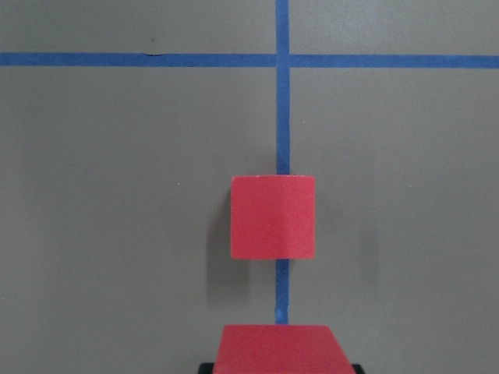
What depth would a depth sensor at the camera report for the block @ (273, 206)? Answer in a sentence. The depth of the block @ (273, 206) is 21.4 cm.
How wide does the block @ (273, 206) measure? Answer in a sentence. A grasp on the block @ (273, 206) requires a jaw opening of about 5.0 cm.
